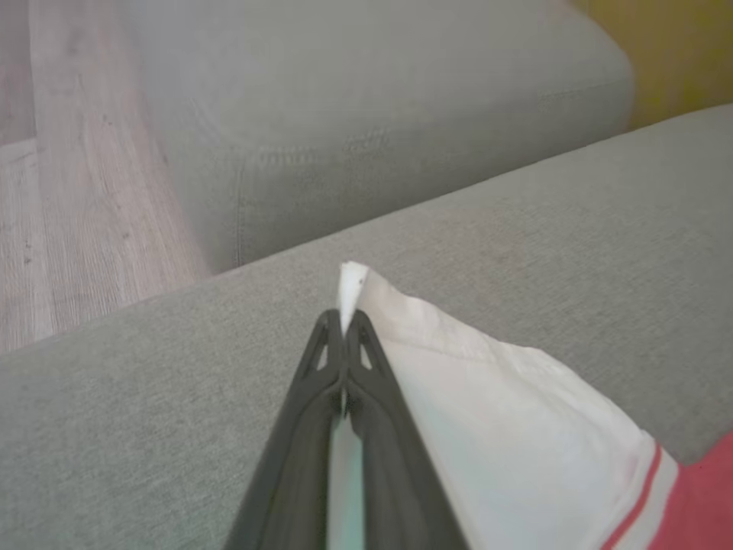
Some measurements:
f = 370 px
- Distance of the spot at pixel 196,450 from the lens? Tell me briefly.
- Somewhere near 5.7 in.
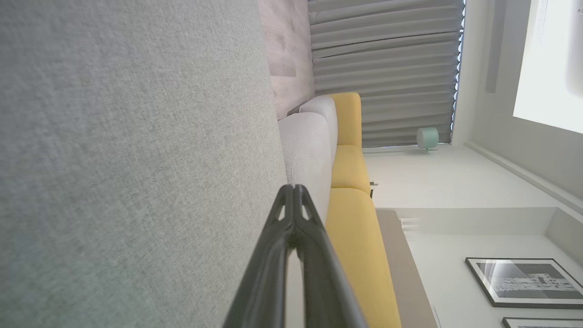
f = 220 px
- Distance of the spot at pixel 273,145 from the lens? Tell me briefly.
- Somewhere near 13.1 in.
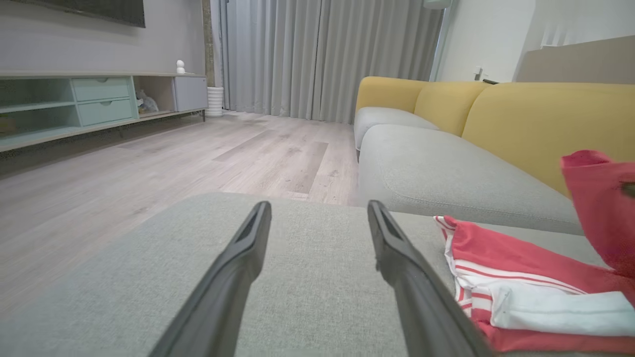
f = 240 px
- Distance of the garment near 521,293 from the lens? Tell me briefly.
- Somewhere near 8.1 in.
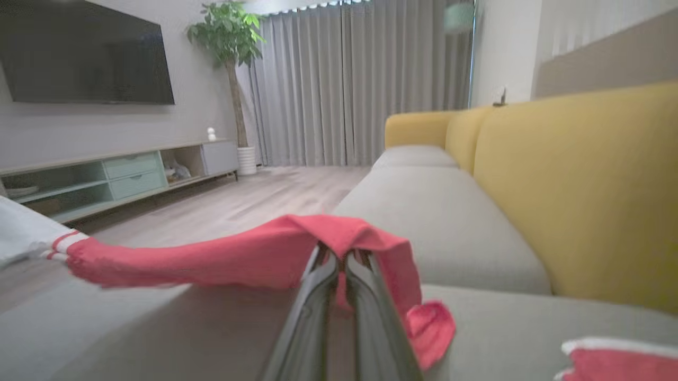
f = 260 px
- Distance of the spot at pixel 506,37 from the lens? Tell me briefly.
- Somewhere near 72.6 in.
